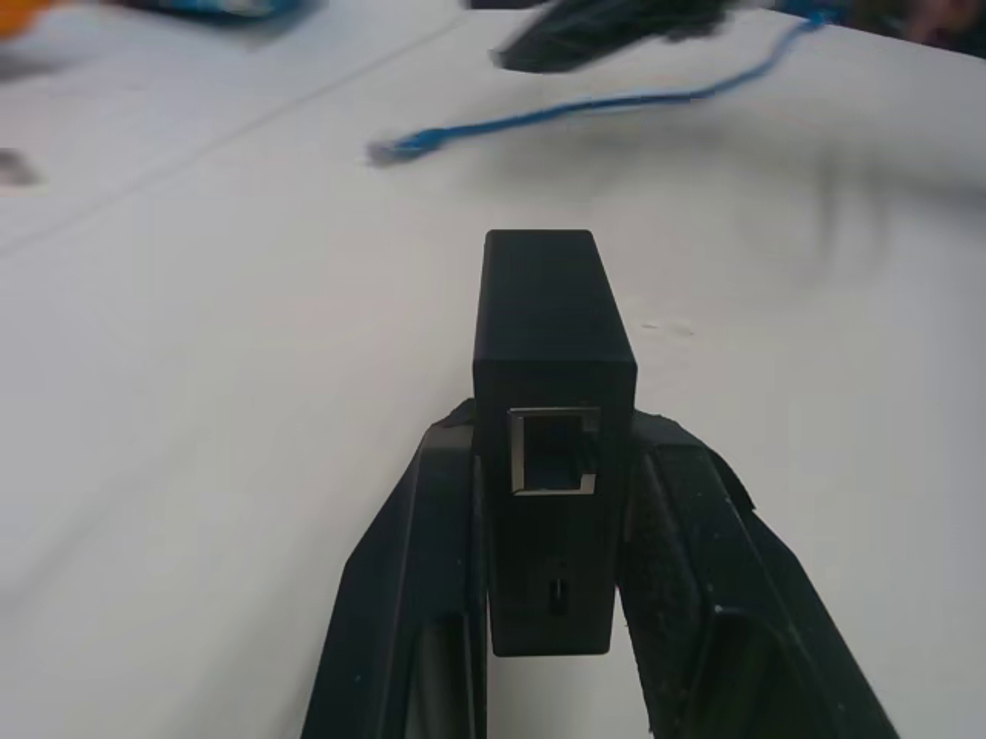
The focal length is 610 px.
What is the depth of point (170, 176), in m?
0.26
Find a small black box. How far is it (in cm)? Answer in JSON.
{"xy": [552, 361], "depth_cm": 7.2}
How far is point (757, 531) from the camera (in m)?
0.07
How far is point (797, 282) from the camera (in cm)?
24.6
